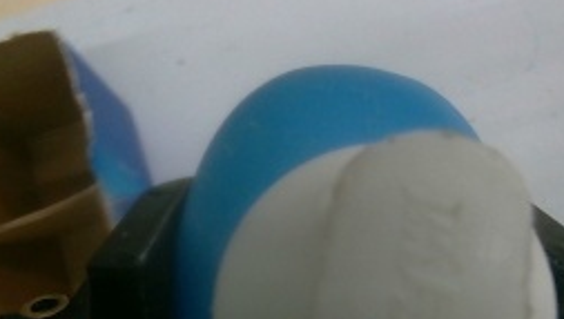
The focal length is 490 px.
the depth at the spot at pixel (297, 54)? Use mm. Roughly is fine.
451 millimeters
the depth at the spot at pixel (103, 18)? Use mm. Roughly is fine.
452 millimeters
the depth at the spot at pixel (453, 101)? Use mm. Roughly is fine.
450 millimeters
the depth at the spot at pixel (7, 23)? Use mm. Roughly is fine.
457 millimeters
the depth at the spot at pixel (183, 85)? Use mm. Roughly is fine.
444 millimeters
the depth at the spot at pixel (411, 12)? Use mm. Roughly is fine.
461 millimeters
